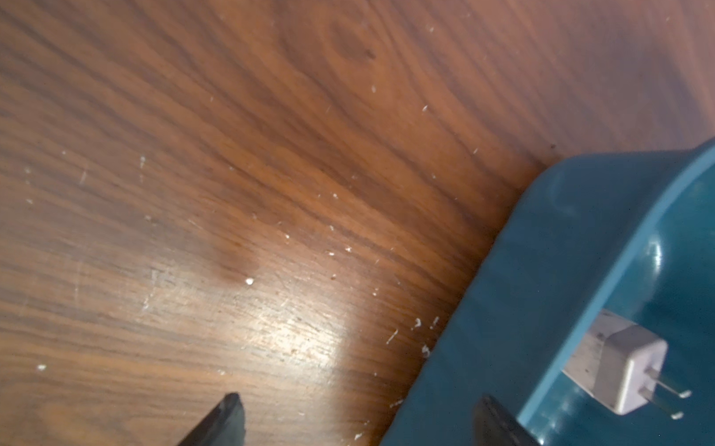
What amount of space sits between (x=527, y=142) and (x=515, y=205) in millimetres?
30

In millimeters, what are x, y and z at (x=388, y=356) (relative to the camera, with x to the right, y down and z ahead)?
(17, 68, 162)

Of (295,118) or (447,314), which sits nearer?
(295,118)

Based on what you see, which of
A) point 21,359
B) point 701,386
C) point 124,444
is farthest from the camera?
point 701,386

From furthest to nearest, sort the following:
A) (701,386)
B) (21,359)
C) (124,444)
(701,386), (124,444), (21,359)

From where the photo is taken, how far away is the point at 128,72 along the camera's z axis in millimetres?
95

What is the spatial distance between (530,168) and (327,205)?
0.351 ft

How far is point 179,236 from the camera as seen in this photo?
4.49 inches

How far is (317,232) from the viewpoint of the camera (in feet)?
0.427

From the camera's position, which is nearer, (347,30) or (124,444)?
(347,30)

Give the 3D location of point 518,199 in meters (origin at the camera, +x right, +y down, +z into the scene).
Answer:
(0.082, -0.011, 0.153)

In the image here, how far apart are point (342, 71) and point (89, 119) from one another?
8.7cm

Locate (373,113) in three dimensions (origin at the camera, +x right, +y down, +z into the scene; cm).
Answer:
(0.7, -4.2, 12.2)

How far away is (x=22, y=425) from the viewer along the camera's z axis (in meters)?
0.116

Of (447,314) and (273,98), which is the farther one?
(447,314)

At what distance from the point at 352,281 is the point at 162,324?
8.2 cm

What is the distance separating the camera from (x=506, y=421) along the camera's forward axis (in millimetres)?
79

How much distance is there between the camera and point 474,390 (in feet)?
0.402

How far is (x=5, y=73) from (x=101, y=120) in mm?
25

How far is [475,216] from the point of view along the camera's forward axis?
5.98 inches

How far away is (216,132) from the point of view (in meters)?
0.108

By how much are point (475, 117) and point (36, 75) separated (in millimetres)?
160

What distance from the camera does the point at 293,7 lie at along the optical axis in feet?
0.339
